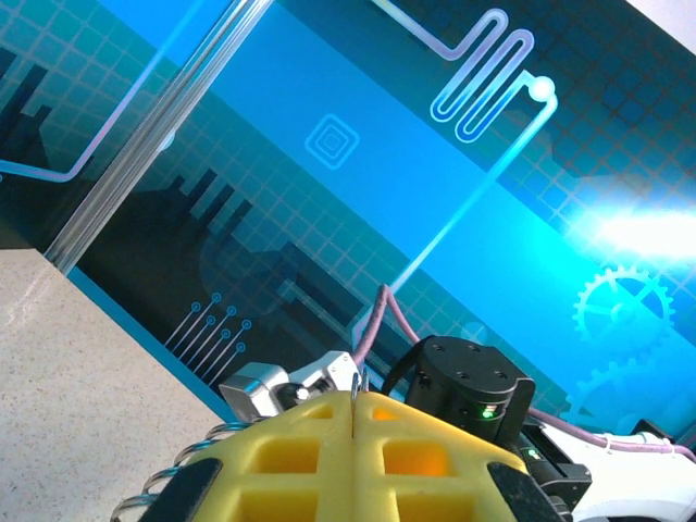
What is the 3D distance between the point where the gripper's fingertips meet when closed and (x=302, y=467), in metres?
0.023

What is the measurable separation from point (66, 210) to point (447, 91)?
0.680 metres

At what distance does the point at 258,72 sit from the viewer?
735 millimetres

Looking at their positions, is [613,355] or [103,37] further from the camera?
[613,355]

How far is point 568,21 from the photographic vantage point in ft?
2.188

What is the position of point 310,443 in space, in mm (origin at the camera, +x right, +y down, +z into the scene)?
(-6, 30, 70)

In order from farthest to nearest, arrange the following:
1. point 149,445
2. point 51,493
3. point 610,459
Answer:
point 149,445
point 51,493
point 610,459

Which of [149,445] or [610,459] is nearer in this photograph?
[610,459]

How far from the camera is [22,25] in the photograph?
0.472 m

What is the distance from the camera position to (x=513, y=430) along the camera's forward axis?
257 millimetres

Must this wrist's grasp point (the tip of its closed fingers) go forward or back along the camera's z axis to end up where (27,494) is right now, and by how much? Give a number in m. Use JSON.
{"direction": "forward", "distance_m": 0.310}

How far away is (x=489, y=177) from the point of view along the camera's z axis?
0.696m

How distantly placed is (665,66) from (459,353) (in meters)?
0.684

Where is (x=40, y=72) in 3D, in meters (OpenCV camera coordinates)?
(-0.384, -0.235, 0.524)

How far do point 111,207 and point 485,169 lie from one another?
2.171 feet

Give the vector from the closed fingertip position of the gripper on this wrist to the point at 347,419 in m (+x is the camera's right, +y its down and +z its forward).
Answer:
(-0.001, -0.005, -0.016)

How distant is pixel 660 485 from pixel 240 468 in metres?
0.428

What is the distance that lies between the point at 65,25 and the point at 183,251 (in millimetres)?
376

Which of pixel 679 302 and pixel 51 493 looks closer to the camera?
pixel 51 493

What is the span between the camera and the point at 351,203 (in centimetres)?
72.6

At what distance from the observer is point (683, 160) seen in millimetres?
660

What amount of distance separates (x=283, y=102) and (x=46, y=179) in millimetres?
393

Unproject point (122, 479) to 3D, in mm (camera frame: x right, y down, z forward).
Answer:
(-261, 253, 484)

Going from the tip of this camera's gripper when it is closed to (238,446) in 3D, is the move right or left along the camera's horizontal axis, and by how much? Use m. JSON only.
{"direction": "left", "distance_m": 0.019}

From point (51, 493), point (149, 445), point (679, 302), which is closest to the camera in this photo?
point (51, 493)

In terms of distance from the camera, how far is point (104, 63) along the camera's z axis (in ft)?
1.934

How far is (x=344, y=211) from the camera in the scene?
729mm
